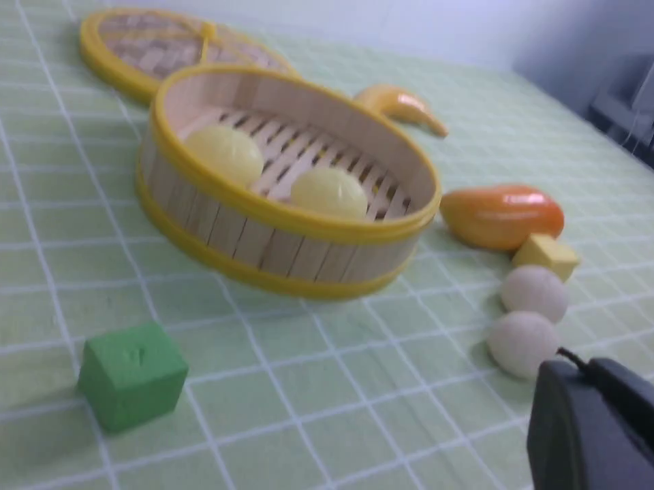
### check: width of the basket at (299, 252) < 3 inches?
no

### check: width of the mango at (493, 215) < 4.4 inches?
yes

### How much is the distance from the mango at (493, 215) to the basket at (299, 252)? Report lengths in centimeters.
About 21.8 centimeters.

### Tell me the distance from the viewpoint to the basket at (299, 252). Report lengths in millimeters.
I'd say 375 millimeters.

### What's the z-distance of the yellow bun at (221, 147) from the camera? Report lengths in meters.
The camera is 0.408 meters from the yellow bun at (221, 147).

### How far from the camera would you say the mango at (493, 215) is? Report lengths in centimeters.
I'd say 52.4 centimeters.

